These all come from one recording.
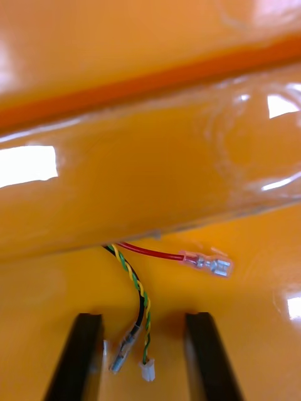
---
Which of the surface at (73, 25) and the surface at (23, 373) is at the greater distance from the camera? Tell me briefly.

Looks like the surface at (23, 373).

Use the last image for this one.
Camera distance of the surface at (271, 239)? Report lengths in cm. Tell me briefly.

Around 9.9 cm.

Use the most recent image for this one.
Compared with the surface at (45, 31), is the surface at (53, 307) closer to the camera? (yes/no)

No.

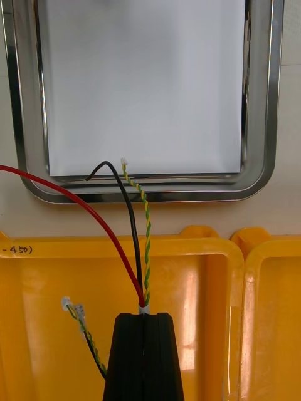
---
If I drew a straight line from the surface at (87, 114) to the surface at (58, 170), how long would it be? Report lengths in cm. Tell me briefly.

6.9 cm or so.

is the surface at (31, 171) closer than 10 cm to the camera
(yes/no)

No.

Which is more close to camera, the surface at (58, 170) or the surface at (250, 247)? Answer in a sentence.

The surface at (250, 247) is closer.

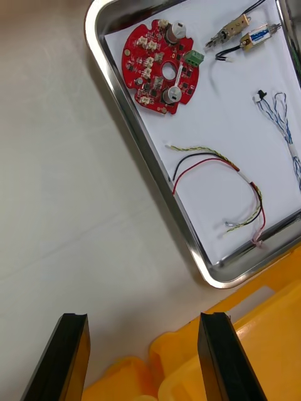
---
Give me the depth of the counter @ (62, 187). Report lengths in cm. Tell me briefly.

Depth: 27.2 cm.

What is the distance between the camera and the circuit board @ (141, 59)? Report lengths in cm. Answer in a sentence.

That's 25.8 cm.

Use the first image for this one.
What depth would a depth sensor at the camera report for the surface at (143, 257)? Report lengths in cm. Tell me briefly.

Close to 10.1 cm.

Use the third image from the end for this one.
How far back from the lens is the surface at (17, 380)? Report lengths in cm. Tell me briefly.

Close to 11.3 cm.

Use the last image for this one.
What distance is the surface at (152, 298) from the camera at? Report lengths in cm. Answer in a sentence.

Its depth is about 32.1 cm.

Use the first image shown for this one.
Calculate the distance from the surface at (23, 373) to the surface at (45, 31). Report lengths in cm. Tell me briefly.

Looks like 14.2 cm.

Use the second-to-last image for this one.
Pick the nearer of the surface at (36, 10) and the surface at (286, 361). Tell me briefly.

Closer: the surface at (36, 10)

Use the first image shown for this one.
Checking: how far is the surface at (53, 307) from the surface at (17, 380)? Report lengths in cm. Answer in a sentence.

It comes to 4.2 cm.

